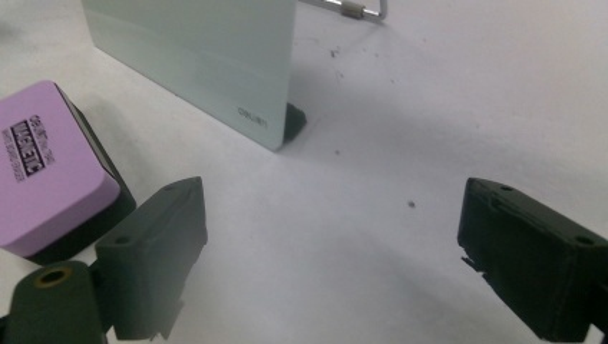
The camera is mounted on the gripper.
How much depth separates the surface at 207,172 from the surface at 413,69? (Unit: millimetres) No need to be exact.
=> approximately 31 millimetres
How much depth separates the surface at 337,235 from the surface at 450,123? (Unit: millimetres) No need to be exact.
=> approximately 31 millimetres
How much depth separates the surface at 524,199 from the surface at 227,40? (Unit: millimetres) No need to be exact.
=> approximately 78 millimetres
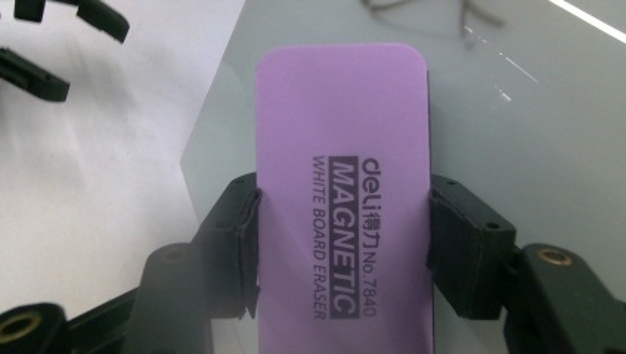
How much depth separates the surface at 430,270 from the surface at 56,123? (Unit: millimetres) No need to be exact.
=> approximately 198 millimetres
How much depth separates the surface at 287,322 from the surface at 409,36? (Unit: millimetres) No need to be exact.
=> approximately 32 millimetres
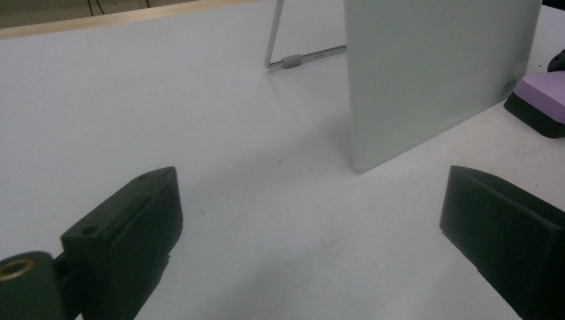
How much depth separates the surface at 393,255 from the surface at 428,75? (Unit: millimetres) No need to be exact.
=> approximately 43 millimetres
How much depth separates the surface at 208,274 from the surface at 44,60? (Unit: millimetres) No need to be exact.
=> approximately 139 millimetres
